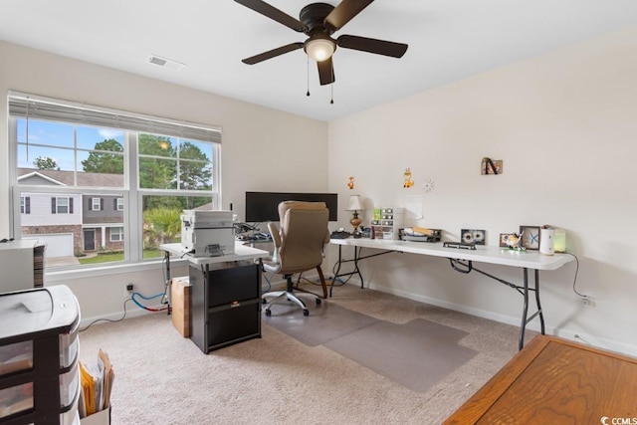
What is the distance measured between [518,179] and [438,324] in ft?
5.07

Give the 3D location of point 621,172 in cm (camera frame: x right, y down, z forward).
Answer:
(230, -30, 229)

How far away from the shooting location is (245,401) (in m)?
1.75

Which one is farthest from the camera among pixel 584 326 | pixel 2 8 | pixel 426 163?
pixel 426 163

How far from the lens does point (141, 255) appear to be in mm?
3158

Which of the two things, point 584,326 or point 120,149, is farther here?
point 120,149

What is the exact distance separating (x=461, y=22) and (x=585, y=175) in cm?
158

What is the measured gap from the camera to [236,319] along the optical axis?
8.06 feet

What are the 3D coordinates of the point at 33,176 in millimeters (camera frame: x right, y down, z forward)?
(-2496, -314, 2637)

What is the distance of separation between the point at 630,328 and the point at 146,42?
4.37m

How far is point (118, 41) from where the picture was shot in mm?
2430

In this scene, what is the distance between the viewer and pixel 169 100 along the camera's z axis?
10.6 ft

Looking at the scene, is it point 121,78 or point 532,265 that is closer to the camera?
point 532,265

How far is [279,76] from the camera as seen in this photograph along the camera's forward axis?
3066mm

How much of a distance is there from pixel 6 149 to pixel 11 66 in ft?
2.26

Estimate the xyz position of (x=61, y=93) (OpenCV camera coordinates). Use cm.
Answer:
(-228, -106, 267)

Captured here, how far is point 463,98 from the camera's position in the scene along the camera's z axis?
315cm

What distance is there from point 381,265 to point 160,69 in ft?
10.9

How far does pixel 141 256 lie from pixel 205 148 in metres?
1.39

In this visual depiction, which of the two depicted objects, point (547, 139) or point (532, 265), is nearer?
point (532, 265)

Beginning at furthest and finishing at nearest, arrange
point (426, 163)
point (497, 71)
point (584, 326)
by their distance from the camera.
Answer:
1. point (426, 163)
2. point (497, 71)
3. point (584, 326)

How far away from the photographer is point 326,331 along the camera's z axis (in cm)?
269

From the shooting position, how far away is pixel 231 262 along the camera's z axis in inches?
104
